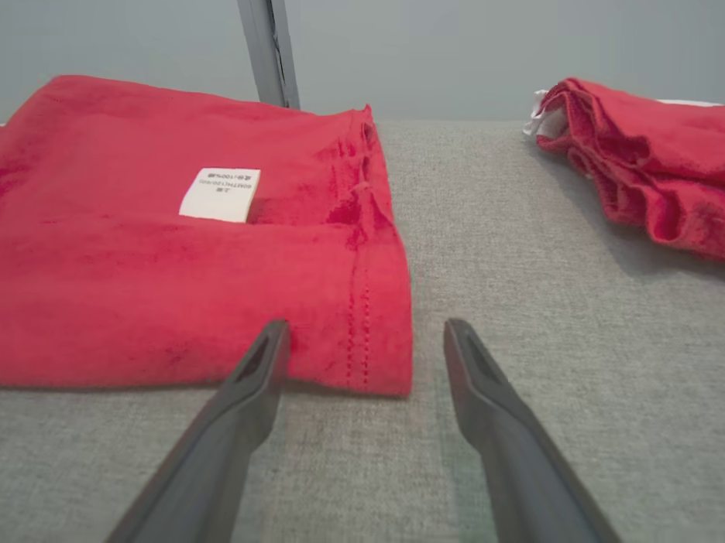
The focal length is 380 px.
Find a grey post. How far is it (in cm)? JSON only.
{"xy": [266, 43], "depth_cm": 56.3}
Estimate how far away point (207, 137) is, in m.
0.227
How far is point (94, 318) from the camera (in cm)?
11.7
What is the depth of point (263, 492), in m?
0.093
